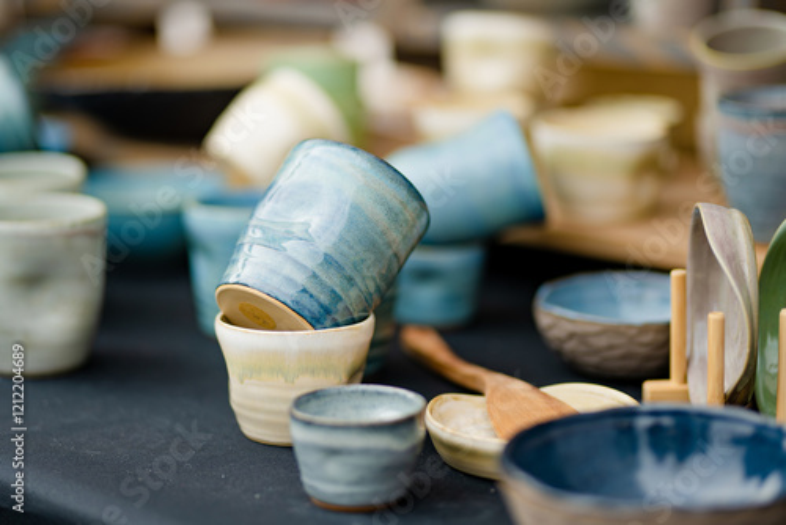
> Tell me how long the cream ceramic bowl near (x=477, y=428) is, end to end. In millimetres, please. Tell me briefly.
The longest measurement of the cream ceramic bowl near (x=477, y=428) is around 108 mm.
